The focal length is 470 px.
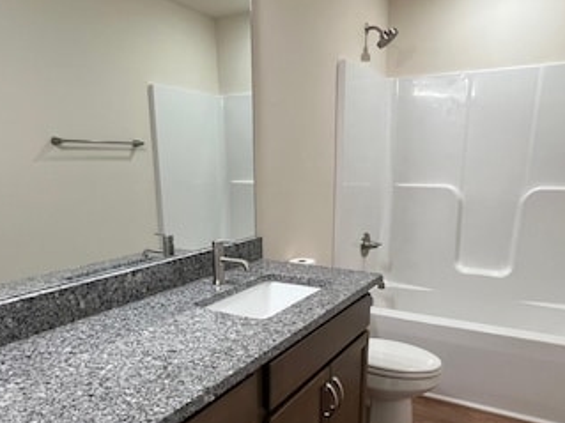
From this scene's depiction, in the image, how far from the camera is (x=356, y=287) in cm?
156

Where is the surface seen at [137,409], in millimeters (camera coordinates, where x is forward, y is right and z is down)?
(780, -253, 348)

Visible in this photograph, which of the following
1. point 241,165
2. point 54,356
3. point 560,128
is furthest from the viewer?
point 560,128

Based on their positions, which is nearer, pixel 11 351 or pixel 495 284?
pixel 11 351

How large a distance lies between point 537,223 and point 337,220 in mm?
1271

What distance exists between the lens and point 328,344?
138 cm

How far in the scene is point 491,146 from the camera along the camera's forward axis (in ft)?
9.82

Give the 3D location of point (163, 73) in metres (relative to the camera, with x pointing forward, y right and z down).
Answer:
(1.60, -0.38, -0.43)

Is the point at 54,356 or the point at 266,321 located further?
the point at 266,321

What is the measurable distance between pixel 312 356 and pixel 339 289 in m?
0.30

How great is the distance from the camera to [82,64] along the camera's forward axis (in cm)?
133

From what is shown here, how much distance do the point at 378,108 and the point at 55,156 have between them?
86.4 inches

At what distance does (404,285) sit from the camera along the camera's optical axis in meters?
3.28

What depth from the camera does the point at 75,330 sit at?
119cm

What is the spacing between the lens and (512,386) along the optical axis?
227 cm

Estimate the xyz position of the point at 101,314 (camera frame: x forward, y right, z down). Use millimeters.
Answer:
(1316, -514, 300)

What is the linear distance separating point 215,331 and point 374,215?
2.13 m

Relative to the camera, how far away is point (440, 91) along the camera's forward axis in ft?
10.2

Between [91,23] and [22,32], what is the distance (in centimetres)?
21

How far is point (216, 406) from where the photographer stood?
35.8 inches

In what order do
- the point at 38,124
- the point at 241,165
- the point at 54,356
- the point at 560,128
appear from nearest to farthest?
the point at 54,356, the point at 38,124, the point at 241,165, the point at 560,128

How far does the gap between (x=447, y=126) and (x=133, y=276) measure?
7.77 feet

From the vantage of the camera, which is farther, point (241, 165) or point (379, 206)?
point (379, 206)
